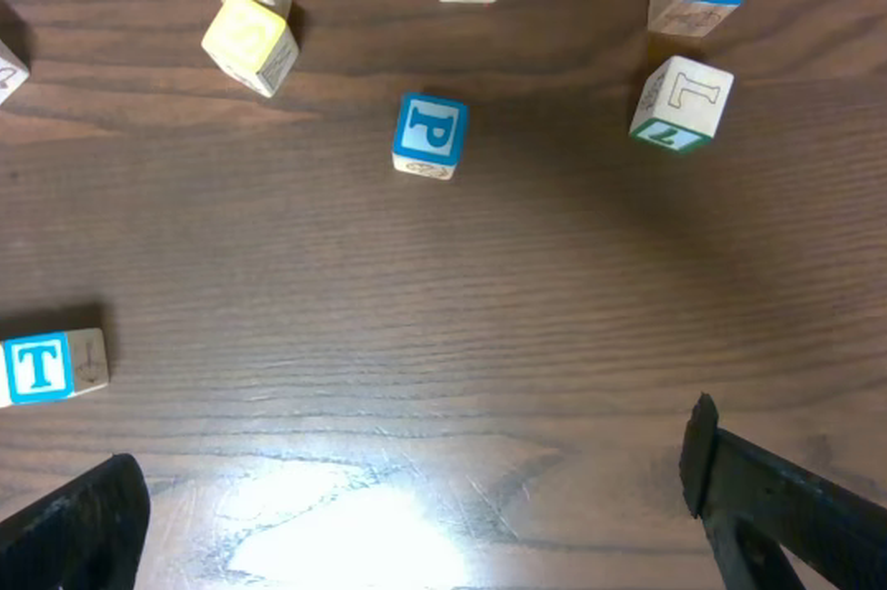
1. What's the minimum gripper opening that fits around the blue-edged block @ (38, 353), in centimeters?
2.9 cm
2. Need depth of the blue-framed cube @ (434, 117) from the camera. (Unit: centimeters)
The camera is 24.4 cm from the blue-framed cube @ (434, 117).
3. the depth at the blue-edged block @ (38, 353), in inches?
The blue-edged block @ (38, 353) sits about 9.6 in away.
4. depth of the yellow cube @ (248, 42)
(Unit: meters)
Close to 0.245 m.
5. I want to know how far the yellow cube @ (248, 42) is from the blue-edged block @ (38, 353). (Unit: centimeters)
Close to 17.3 cm.
